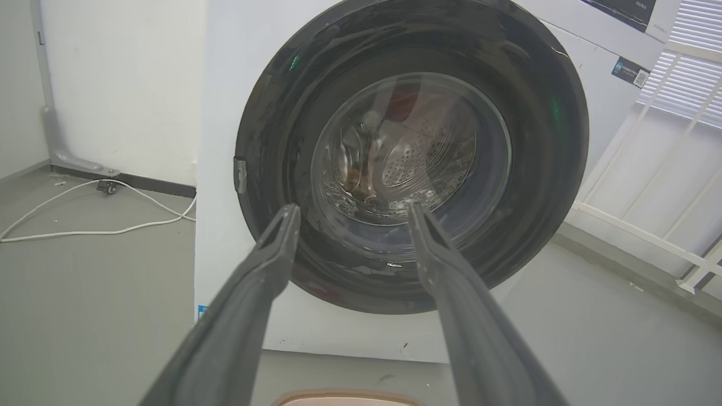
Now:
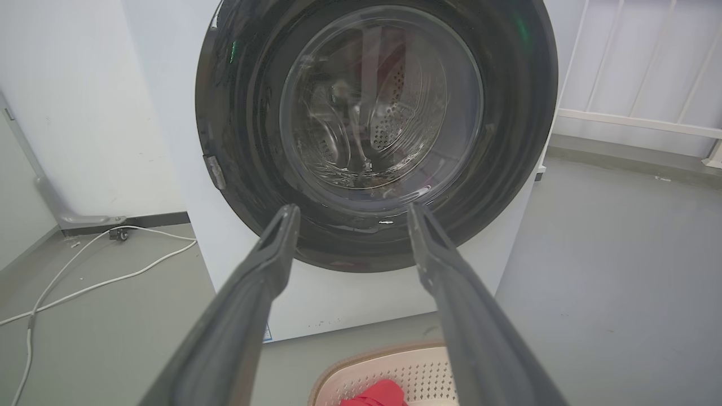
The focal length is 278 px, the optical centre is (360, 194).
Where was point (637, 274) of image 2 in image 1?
[593, 374]
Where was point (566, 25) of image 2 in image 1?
[597, 138]
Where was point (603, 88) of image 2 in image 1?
[604, 186]
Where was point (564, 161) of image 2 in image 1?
[551, 243]
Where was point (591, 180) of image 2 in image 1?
[572, 268]
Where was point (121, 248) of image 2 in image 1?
[105, 201]
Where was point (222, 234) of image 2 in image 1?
[222, 232]
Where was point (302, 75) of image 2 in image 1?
[350, 111]
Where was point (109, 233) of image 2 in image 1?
[98, 183]
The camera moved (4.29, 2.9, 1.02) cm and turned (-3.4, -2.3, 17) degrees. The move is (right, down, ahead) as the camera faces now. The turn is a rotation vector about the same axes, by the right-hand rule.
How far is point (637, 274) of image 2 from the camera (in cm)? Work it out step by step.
Match in image 1: (593, 374)
Lens distortion: too large to triangulate
Estimated depth: about 77.0 cm
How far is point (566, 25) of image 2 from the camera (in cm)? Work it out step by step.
Match in image 1: (597, 138)
Lens distortion: too large to triangulate
Estimated depth: about 40.4 cm
